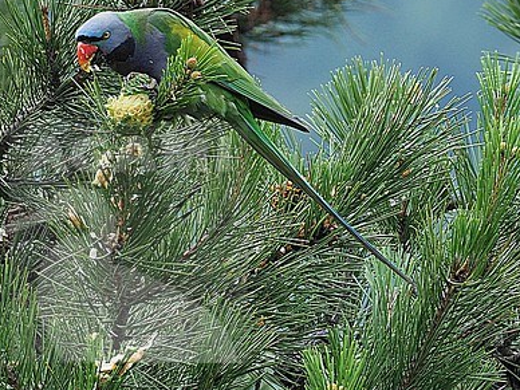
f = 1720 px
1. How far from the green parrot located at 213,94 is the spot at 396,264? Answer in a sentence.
Between the spot at 396,264 and the green parrot located at 213,94, the distance is 30.7 centimetres.
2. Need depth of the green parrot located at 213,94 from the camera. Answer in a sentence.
Looking through the camera, the green parrot located at 213,94 is about 145.7 centimetres away.
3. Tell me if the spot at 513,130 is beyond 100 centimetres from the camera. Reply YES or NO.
YES
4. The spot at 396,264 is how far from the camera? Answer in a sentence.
Measured from the camera, the spot at 396,264 is 165.1 centimetres away.
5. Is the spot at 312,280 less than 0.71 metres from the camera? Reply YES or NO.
NO
